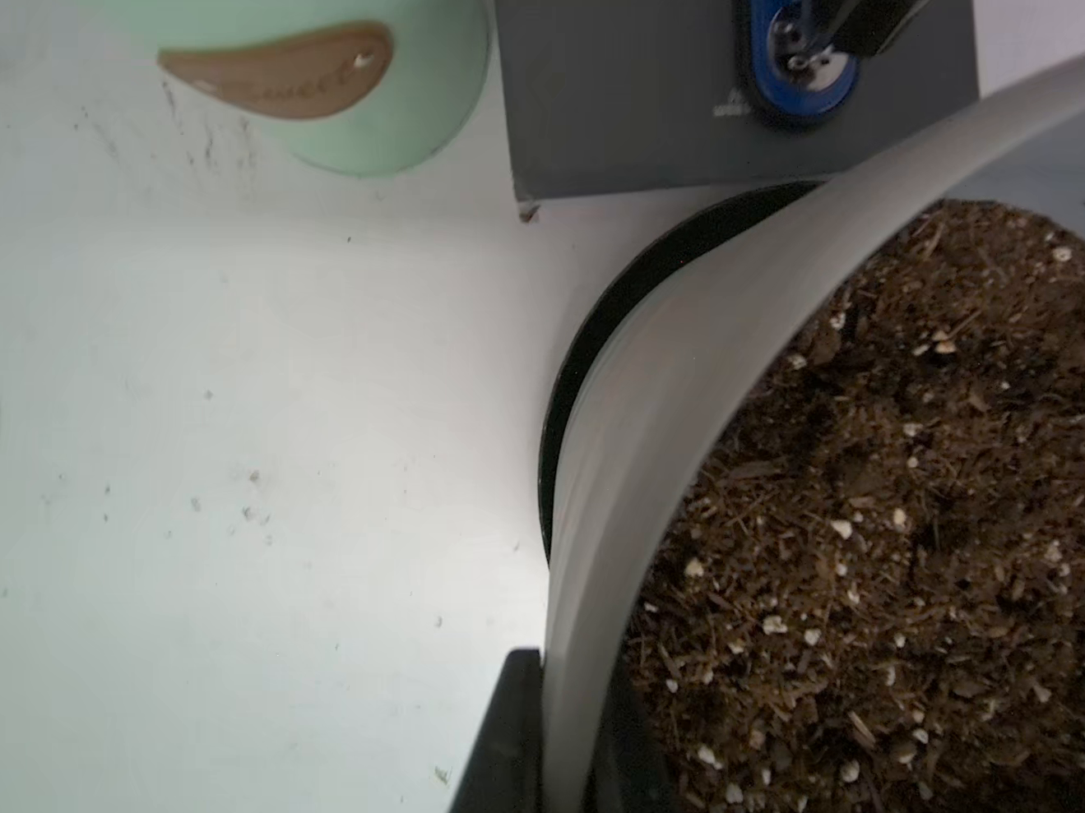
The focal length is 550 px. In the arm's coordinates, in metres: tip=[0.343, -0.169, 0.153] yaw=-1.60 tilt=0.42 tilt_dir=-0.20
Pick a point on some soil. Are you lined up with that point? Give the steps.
Soil: at (941, 558)
Spot straight below the gripper: (570, 674)
Offset right in the picture ≈ 0.094 m
Offset up in the picture ≈ 0.004 m
Picture right, in the arm's axes = (cos(yaw), sin(yaw)) = (cos(-1.60), sin(-1.60)) = (-0.029, -1.000)
Picture up, in the arm's axes = (-sin(yaw), cos(yaw)) = (1.000, -0.029)
Move = offset right * picture right + offset up * picture up = 0.094 * (-0.029, -1.000) + 0.004 * (1.000, -0.029) = (0.001, -0.094) m
Target = tip + move = (0.343, -0.169) + (0.001, -0.094) = (0.344, -0.263) m
Distance to move = sqrt(0.001^2 + (-0.094)^2) = 0.094 m
Lined up (within 0.02 m)? 0.094 >= 0.02, so no
